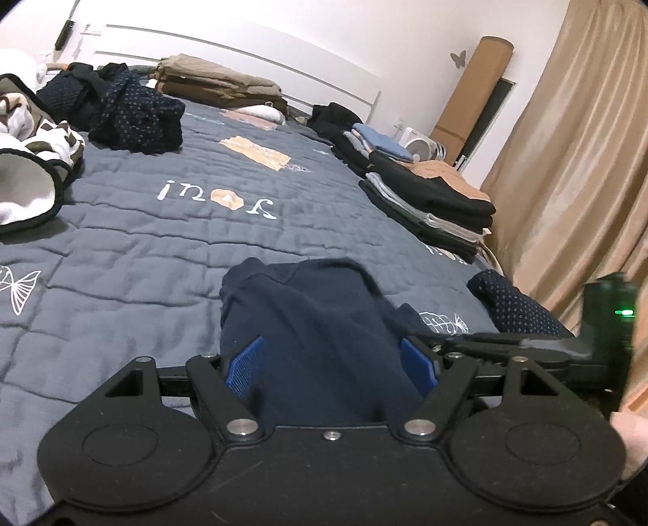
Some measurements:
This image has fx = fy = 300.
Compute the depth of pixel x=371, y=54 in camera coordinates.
I'd estimate 149.7 cm.
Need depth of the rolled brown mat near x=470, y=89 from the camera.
It's 160.6 cm away.
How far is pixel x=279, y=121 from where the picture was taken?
I'd say 129.5 cm.
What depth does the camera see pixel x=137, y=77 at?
Close to 41.7 cm.
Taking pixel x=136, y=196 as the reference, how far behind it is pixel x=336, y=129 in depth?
Roughly 96.9 cm.
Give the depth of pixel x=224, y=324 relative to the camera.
Roughly 23.4 cm.
